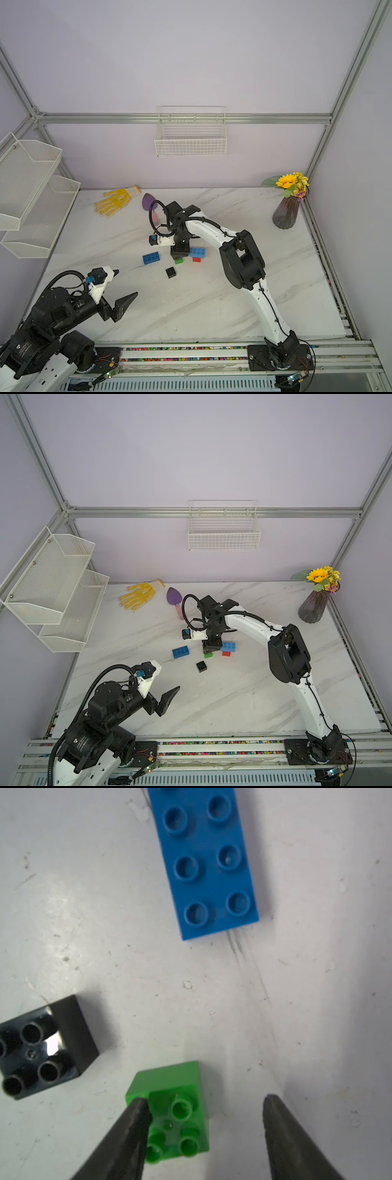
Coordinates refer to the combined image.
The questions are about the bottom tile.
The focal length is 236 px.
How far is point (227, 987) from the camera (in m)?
0.115
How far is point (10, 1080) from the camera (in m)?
0.099
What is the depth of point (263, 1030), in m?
0.118
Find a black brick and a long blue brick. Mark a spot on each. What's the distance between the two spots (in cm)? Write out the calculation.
Black brick: at (38, 1047), depth ≈ 9.9 cm
Long blue brick: at (206, 853), depth ≈ 9.0 cm
Offset in the image plane ≈ 10.0 cm
Depth offset = 9.9 - 9.0 = 0.9 cm
Distance = √(offset in the image plane² + depth offset²) = √(10.0² + 0.9²) = 10.0 cm
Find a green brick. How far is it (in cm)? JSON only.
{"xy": [170, 1082], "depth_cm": 10.3}
